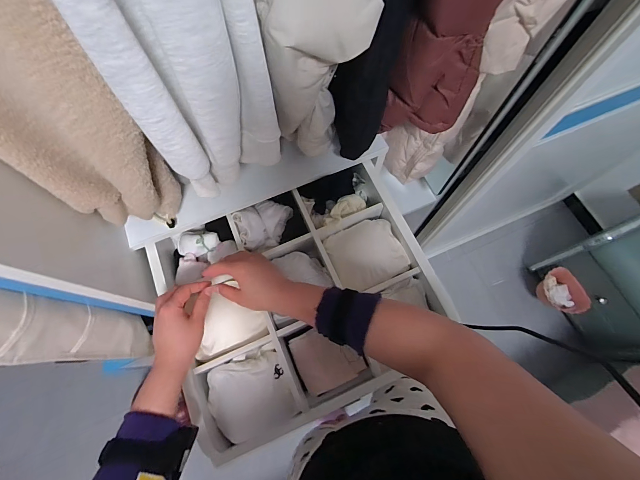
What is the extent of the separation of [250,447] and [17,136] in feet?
1.684

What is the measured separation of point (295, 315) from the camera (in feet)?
1.424

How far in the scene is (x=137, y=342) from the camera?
0.535 meters

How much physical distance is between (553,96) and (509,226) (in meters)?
1.078

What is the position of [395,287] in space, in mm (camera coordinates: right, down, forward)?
(137, 86, 562)

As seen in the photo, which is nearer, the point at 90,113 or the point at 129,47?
the point at 129,47

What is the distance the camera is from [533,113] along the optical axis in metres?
0.595

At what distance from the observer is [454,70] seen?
0.422m

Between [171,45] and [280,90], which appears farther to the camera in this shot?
[280,90]

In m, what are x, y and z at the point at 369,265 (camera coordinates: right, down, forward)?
(0.090, 0.046, 0.561)

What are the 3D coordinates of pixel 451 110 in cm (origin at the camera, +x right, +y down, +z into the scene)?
(21.8, -21.5, 51.6)

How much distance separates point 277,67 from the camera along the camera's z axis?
0.334 m

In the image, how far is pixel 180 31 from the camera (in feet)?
0.758

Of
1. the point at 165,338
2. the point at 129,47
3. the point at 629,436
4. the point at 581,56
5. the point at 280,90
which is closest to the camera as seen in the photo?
the point at 129,47

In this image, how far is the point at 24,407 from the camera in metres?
1.346

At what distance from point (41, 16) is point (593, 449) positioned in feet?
1.624

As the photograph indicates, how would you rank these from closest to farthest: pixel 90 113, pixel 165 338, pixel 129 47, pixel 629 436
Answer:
pixel 129 47 → pixel 90 113 → pixel 165 338 → pixel 629 436

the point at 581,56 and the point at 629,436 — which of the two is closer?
the point at 581,56

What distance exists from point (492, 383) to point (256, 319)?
14.23 inches

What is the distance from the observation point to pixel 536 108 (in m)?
0.587

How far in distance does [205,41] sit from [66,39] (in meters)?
0.096

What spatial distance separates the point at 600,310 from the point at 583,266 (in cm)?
17.8

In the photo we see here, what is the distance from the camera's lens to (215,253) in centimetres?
59.0
